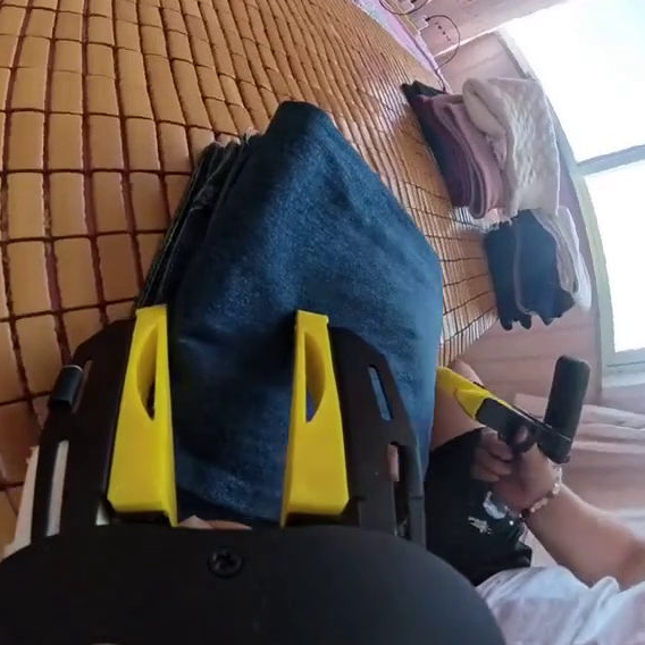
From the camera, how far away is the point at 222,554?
4.6cm

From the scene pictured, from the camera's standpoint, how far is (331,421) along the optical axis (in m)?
0.08

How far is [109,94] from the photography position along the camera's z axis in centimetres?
13.4

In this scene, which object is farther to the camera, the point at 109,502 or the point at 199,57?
the point at 199,57

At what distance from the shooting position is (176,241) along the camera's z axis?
152 mm

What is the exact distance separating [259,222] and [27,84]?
0.16 meters

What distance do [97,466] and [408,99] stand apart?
726mm

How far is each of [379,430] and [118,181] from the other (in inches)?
6.73

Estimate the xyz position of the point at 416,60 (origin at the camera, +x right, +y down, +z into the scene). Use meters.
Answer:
(0.329, -0.750, 0.756)

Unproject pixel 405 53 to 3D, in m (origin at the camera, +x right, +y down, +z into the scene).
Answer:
(0.279, -0.715, 0.696)

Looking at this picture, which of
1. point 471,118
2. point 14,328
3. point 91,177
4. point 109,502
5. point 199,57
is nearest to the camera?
point 109,502

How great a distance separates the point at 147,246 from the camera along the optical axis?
5.89 inches

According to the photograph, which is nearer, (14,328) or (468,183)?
(14,328)

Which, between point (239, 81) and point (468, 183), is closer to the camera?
point (239, 81)

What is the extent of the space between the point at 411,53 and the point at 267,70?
0.81 meters

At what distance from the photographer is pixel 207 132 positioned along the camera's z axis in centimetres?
18.6

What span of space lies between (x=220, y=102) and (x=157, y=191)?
0.11 metres

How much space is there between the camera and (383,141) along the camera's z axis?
1.325 ft

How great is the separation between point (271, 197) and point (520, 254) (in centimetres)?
74.7

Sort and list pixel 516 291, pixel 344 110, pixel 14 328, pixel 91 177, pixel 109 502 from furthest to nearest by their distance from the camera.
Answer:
pixel 516 291 > pixel 344 110 > pixel 91 177 > pixel 14 328 > pixel 109 502

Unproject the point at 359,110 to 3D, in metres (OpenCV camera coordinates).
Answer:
(0.063, -0.275, 0.374)

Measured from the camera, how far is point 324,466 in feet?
0.23

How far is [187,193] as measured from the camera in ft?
0.54
